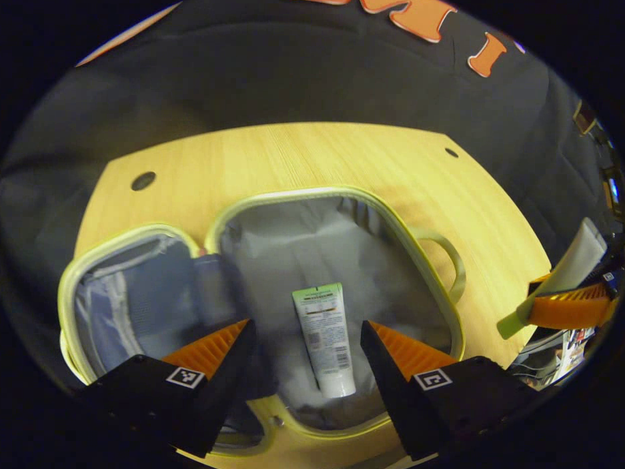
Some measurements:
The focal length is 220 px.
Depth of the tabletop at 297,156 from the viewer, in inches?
Looks like 16.0 in.
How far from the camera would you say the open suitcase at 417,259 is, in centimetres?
Roughly 23.5 cm.
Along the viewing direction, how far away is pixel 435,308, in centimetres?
21.5 cm.
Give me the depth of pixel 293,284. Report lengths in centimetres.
25.9 cm or so.
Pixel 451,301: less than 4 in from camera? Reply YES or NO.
NO.
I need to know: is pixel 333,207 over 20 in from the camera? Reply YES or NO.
NO.
